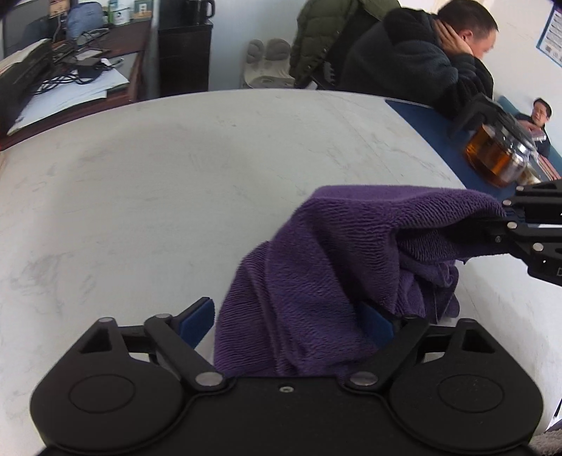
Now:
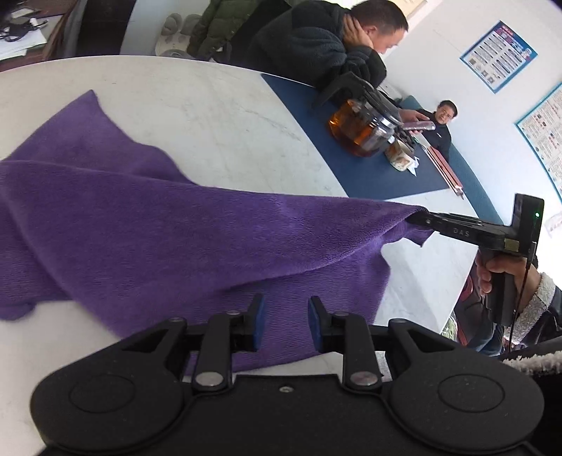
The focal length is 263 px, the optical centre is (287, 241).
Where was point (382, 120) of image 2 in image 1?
[519, 146]
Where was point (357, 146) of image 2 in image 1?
[495, 176]
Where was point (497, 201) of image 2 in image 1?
out of view
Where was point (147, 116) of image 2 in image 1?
[292, 167]
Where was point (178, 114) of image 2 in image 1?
[327, 161]
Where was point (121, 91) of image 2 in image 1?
[249, 135]
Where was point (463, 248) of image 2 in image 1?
out of view
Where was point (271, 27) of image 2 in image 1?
[370, 45]
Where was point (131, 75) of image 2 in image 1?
[252, 114]
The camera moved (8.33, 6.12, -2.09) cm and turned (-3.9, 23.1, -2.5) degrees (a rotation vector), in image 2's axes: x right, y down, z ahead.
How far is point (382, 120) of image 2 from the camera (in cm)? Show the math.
In image 1: (519, 146)
Lens distortion: too large to triangulate
Depth ≈ 46.9 cm
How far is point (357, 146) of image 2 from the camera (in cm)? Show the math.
In image 1: (495, 176)
Lens distortion: too large to triangulate
Depth ≈ 52.5 cm
